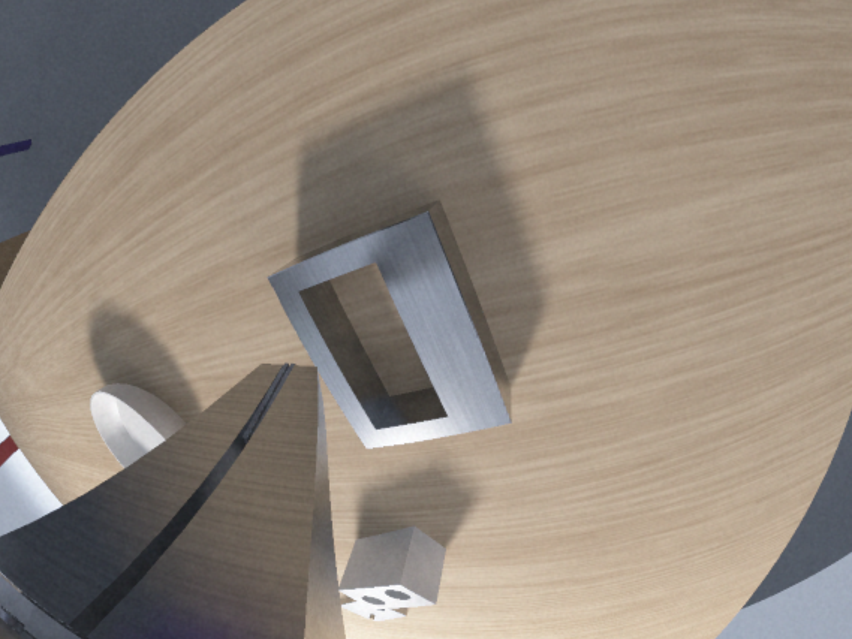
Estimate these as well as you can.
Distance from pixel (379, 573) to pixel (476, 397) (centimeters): 16.8
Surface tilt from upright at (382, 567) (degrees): 0
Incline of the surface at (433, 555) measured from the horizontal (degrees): 90
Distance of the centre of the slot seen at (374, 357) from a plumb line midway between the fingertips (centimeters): 2.1
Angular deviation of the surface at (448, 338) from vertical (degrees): 90
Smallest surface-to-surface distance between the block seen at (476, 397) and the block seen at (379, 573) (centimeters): 10.6
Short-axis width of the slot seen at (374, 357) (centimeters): 3.6
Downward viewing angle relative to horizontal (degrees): 61
